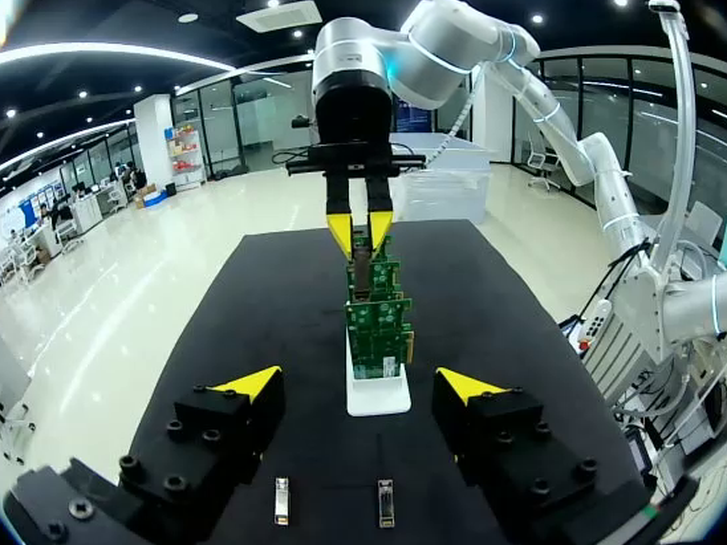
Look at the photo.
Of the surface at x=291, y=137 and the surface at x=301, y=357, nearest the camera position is the surface at x=301, y=357.
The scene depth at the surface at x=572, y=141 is 55 centimeters.
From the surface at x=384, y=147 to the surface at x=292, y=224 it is 271 centimeters.
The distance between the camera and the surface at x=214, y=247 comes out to 256 centimeters.
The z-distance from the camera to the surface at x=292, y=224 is 286 centimeters.
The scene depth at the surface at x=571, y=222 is 277 centimeters.
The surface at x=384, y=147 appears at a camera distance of 29 centimeters.
